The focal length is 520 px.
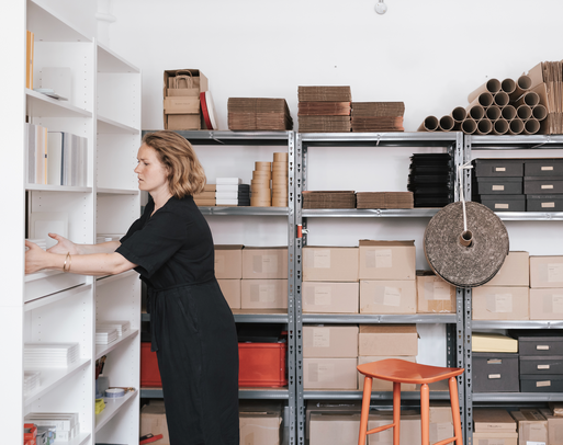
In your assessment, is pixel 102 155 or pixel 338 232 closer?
pixel 102 155

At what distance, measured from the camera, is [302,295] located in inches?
123

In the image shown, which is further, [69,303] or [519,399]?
[519,399]

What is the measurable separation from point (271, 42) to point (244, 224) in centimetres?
129

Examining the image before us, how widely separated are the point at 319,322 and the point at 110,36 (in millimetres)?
2450

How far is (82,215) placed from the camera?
2396 mm

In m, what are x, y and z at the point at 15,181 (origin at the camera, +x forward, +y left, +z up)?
(1.78, 0.91, 0.14)

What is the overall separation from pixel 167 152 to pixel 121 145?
3.46 feet

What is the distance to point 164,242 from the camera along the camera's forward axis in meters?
1.99

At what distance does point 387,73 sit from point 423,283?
57.9 inches

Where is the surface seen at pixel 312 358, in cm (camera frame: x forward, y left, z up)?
(314, -19, -83)

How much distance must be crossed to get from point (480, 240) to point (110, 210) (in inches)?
84.7

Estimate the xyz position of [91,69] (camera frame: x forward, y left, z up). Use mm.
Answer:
(2382, 875, 706)

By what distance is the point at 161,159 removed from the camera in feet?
6.98

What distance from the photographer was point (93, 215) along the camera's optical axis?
2403mm

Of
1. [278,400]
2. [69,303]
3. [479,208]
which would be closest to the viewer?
[69,303]

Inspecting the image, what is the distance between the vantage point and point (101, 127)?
2.89 metres

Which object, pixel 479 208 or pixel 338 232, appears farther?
pixel 338 232

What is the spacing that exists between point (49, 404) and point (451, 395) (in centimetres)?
195

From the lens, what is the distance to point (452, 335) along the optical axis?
11.3 ft

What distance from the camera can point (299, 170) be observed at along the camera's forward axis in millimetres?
3165

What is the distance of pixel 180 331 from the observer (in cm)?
211

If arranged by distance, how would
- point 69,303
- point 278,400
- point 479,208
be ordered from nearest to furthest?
point 69,303 → point 479,208 → point 278,400
